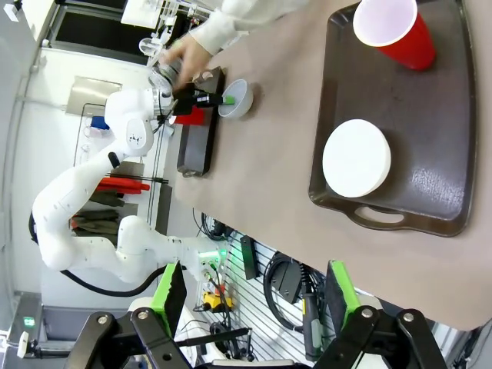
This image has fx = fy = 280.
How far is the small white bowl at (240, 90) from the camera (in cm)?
75.1
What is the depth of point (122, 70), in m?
4.11
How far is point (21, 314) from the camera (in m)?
3.18
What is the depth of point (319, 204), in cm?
47.4
